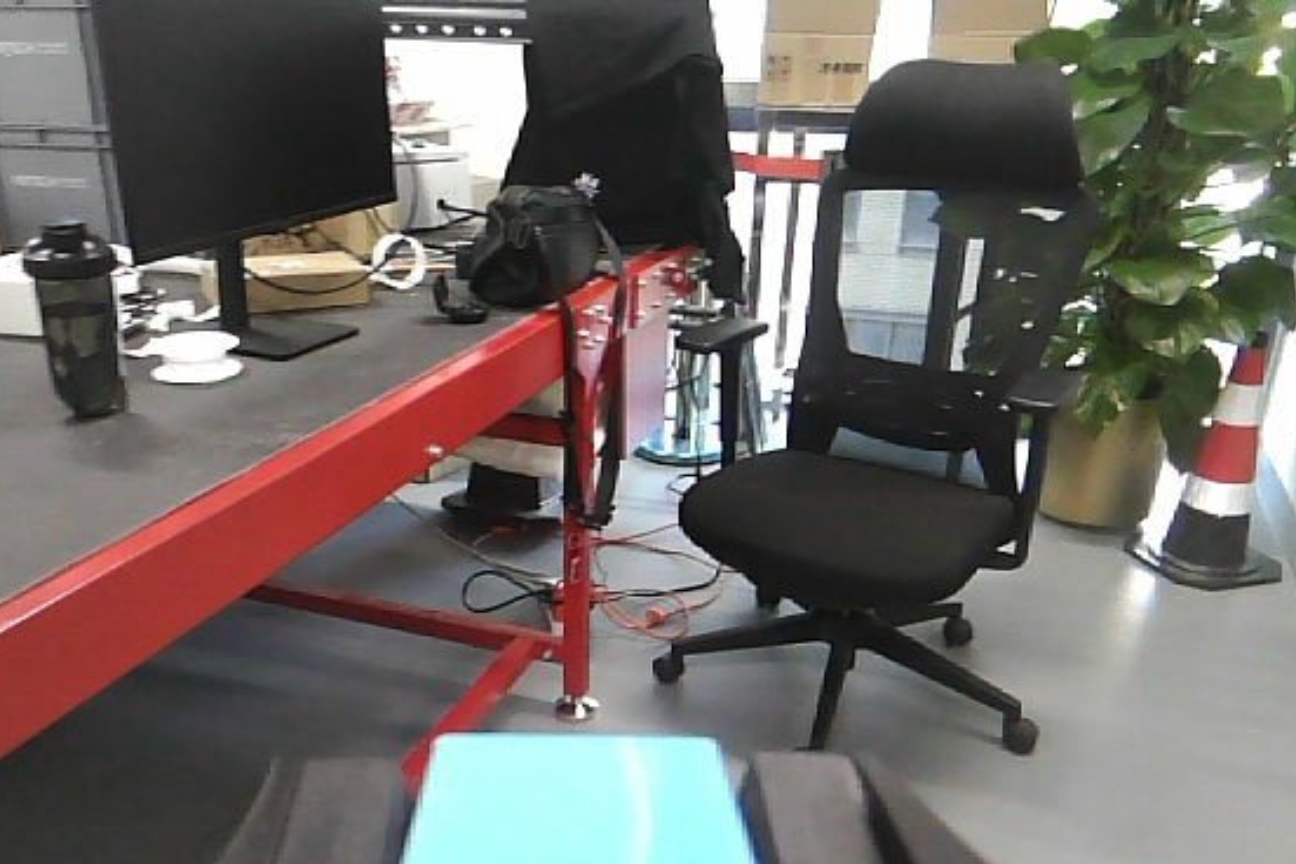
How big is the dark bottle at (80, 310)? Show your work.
Physical size ~ 20.0 cm
Opposite edges: (59, 221), (106, 413)
Apparent size = sqrt((106 - 59)**2 + (413 - 221)**2) = 198 px
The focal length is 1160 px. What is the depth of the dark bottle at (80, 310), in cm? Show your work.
Depth = focal length * physical size / apparent size = 1160 * 20.0 / 198 = 117.2 cm
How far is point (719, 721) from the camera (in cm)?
202.9
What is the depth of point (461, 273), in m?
1.789
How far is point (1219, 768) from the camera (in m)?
1.890
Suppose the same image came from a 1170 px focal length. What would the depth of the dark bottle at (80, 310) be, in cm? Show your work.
Depth = focal length * physical size / apparent size = 1170 * 20.0 / 198 = 118.2 cm
